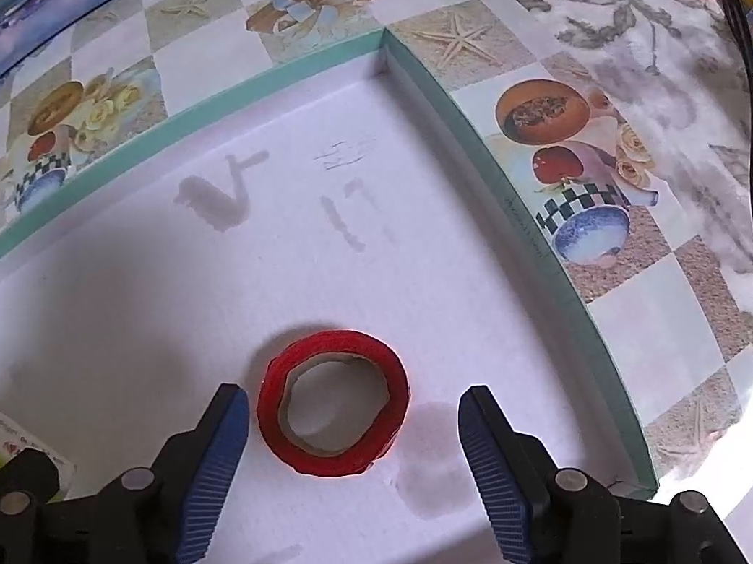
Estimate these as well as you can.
Not the length, the width: how wide is the red tape roll? A rough figure will do. Around 5 centimeters
Can you tell me which is farther away, the red tape roll or the white tray? The white tray
